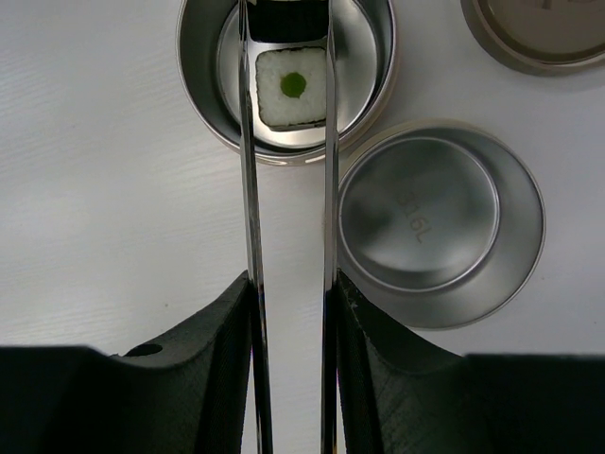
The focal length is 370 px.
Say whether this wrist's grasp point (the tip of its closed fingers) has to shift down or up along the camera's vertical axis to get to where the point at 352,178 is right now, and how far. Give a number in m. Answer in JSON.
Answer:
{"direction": "up", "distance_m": 0.050}

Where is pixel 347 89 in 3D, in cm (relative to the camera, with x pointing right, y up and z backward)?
(2.8, 8.6, -22.6)

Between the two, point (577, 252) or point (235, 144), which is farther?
point (577, 252)

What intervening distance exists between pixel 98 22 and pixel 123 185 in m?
0.11

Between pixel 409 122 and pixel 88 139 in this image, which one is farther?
pixel 88 139

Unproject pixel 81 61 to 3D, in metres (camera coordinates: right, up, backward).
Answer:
(-0.149, 0.114, -0.248)

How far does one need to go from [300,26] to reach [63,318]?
277 millimetres

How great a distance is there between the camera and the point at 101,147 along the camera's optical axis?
0.848 feet

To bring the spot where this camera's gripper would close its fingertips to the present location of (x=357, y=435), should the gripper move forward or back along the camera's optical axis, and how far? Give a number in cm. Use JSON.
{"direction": "back", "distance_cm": 6.1}

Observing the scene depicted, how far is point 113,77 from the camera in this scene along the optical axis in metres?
0.25

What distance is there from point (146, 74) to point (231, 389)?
226 millimetres

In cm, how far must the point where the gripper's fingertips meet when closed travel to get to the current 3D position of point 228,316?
5.4

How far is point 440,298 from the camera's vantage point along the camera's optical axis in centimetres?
23.4

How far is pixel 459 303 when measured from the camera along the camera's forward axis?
0.721ft

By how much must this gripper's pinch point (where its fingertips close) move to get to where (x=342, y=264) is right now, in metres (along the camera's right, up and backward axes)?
(0.030, -0.002, -0.094)

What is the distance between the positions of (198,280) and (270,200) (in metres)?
0.08

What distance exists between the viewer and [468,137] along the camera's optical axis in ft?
0.63

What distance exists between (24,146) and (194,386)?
28.9 centimetres

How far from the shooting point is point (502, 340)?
25.1 centimetres

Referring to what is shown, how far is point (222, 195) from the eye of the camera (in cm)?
25.5

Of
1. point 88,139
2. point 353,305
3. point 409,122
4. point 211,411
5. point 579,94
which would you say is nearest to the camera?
point 211,411

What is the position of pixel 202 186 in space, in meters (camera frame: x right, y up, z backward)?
(-0.069, 0.030, -0.255)

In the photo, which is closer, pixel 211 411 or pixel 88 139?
pixel 211 411

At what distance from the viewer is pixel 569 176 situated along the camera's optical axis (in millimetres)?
225

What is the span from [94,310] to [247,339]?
0.22 meters

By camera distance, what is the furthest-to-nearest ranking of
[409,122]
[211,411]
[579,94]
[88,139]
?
1. [88,139]
2. [579,94]
3. [409,122]
4. [211,411]

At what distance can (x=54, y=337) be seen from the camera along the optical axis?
29.6 cm
